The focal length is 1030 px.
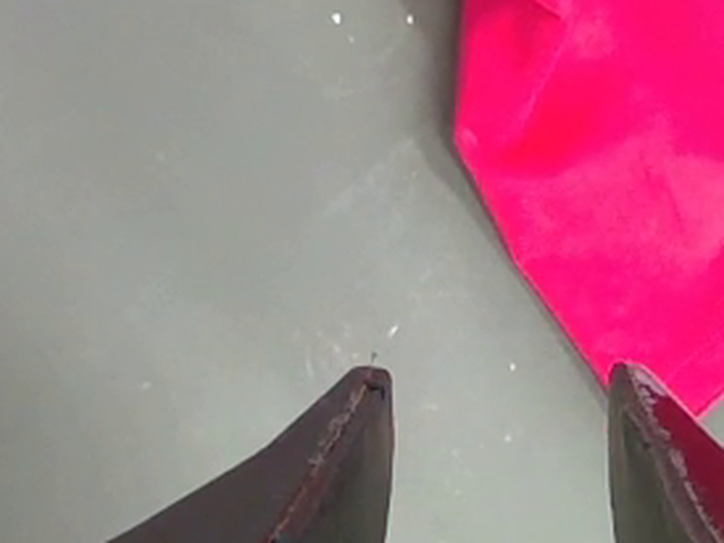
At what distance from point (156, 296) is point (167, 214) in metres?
0.02

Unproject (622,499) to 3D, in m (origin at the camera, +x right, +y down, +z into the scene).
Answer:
(0.033, 0.029, 0.126)

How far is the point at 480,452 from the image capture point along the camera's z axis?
322 mm

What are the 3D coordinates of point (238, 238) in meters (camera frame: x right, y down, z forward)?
(-0.035, -0.009, 0.302)

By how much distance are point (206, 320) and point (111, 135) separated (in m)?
0.06

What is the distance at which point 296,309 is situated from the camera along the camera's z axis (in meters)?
0.31

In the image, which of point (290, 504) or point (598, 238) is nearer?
point (290, 504)

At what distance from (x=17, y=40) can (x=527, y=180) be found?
0.14 meters

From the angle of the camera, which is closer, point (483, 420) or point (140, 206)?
point (140, 206)

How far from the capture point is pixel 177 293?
11.86 inches

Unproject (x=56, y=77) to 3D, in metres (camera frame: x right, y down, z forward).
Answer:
(-0.081, -0.052, 0.288)

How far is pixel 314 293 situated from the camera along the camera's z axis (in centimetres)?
30.7

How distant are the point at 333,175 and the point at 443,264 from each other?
0.141ft

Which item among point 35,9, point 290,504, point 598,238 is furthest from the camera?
point 598,238

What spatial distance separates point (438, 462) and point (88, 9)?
16.6 centimetres

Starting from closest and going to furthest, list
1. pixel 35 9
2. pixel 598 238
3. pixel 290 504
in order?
pixel 290 504 < pixel 35 9 < pixel 598 238

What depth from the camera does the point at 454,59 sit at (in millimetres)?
302

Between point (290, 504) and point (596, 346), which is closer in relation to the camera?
point (290, 504)

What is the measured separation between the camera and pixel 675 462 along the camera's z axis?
0.331ft

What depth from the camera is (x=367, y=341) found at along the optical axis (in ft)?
1.02

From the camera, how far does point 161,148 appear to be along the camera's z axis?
295 millimetres

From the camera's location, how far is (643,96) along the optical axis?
0.30m

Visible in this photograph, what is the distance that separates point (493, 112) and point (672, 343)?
0.09 m
